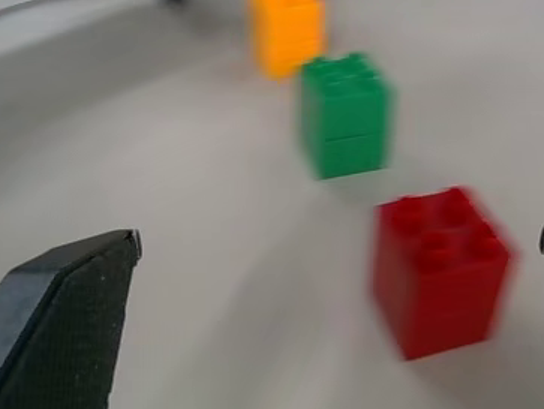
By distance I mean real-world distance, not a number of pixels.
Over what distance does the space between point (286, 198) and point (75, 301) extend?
165 millimetres

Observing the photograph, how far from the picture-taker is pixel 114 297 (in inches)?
3.61

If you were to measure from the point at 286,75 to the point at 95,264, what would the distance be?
0.245m

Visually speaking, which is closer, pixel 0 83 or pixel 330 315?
pixel 330 315

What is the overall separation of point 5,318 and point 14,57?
316mm

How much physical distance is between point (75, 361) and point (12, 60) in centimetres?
31.0

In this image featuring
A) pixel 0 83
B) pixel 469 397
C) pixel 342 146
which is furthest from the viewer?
pixel 0 83

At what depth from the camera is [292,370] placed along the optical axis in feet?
0.573

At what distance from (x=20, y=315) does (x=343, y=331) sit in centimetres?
12.9

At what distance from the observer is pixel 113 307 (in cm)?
9.2

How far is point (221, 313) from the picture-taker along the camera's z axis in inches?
7.58

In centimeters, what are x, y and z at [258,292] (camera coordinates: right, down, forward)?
(-0.4, 2.9, 19.9)

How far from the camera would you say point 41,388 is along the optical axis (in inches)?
2.65

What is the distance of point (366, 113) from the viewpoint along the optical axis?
23.5 cm

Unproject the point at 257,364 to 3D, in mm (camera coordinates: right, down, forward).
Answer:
(-4, 48, 177)

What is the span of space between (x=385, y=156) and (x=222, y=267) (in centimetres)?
8.8

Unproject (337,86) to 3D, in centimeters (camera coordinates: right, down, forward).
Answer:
(2.6, -4.7, 23.2)

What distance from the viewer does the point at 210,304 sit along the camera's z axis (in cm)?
19.6

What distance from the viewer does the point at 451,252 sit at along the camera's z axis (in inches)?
6.22

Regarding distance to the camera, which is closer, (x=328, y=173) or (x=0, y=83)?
(x=328, y=173)

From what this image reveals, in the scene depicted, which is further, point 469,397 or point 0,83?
point 0,83

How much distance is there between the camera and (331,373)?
0.173 metres

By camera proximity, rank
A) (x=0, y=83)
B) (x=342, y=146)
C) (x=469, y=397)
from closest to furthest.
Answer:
(x=469, y=397) < (x=342, y=146) < (x=0, y=83)
